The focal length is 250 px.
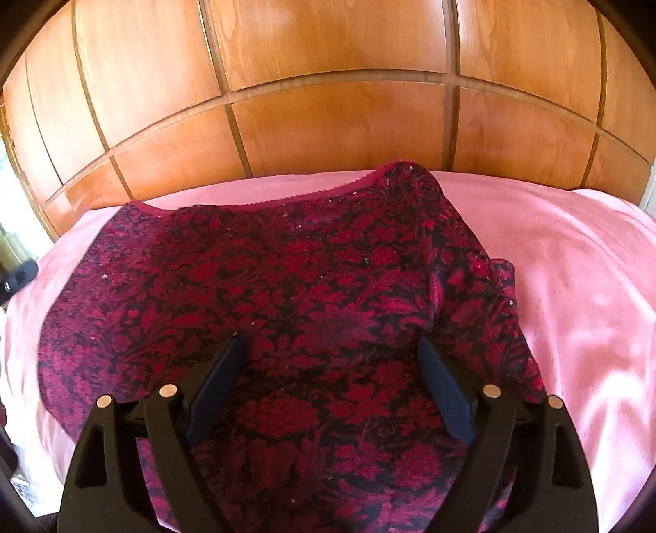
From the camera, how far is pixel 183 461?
43mm

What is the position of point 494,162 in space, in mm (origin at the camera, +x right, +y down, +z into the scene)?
(343, -234, 395)

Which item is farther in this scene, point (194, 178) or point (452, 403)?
point (194, 178)

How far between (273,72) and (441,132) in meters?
0.320

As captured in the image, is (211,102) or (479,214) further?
(211,102)

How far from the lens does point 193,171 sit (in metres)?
0.487

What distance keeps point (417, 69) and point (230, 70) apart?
32.5 centimetres

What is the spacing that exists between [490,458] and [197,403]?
0.088 metres

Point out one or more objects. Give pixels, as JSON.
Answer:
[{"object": "garment", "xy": [308, 266]}, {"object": "scalloped red waistband", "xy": [265, 206]}]

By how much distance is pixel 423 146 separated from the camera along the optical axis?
0.407 metres

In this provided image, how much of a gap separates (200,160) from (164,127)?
125 millimetres

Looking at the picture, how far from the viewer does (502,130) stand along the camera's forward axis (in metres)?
0.339

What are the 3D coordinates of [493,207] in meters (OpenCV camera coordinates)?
(0.220, -0.091, 0.272)

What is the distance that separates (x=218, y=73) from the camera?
1.044 ft

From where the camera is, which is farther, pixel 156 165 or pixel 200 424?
pixel 156 165

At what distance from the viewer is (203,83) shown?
0.330m

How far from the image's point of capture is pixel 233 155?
18.06 inches

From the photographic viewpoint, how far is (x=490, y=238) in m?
0.234
